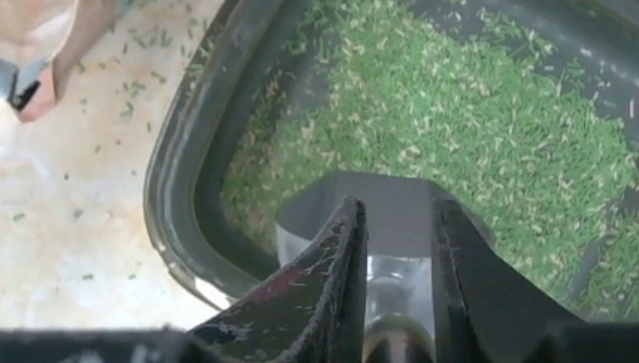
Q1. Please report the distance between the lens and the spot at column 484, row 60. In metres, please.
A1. 0.408 metres.

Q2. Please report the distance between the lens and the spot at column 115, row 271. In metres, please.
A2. 0.428 metres.

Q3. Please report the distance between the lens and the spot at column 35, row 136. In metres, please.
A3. 0.430 metres.

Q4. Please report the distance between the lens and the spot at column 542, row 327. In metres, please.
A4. 0.076 metres.

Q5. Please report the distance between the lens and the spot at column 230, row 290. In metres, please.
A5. 0.313 metres.

